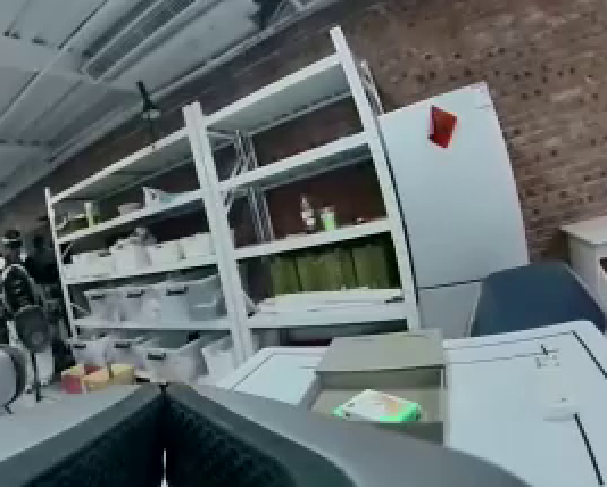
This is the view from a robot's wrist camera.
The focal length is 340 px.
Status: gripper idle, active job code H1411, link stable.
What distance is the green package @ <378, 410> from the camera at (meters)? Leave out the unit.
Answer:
0.58
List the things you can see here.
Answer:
Shelves, plastic bins, bottle, open box, white and green package, table, white cabinet, red paper, brick wall
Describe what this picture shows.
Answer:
A tilted view of a room with a brick wall, white shelves holding bins and other items, and a white table with an open box that has a white and green package in it.
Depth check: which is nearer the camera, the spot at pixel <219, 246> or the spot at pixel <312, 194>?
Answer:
spot at pixel <219, 246>
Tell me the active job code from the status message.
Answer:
The active job code is H1411.
